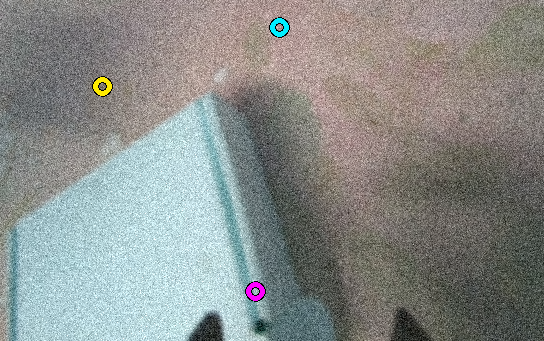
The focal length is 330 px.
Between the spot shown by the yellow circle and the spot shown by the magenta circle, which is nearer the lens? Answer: spot shown by the magenta circle
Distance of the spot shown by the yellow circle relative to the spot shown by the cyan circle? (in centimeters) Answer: 15.9
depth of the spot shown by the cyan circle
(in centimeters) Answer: 20.1
